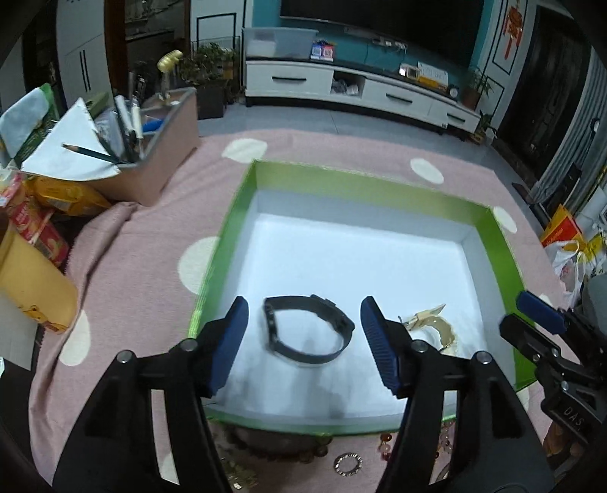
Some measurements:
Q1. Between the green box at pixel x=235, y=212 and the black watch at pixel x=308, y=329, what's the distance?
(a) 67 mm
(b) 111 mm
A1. (b)

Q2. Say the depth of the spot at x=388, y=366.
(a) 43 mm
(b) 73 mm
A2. (b)

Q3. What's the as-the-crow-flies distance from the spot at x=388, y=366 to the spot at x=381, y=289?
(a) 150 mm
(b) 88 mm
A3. (a)

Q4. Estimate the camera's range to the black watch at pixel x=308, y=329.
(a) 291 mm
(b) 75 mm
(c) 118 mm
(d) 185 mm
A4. (d)

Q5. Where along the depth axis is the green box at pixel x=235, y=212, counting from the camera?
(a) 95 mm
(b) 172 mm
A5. (b)

